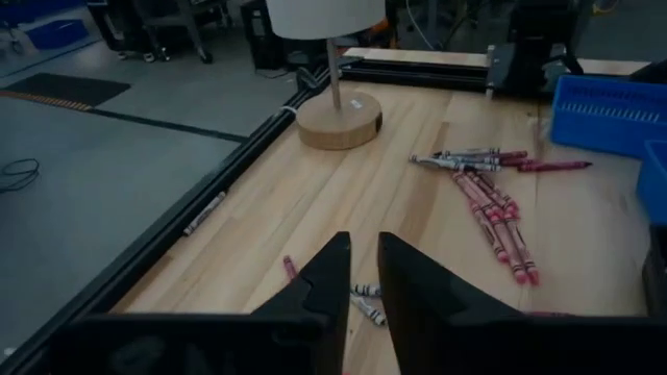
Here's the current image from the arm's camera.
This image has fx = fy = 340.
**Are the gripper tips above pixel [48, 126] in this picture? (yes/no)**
No

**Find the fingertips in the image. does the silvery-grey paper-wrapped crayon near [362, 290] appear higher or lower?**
Lower

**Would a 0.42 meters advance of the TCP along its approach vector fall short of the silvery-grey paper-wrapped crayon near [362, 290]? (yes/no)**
No

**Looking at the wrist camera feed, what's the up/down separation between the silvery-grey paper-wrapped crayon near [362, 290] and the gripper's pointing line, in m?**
0.148 meters down

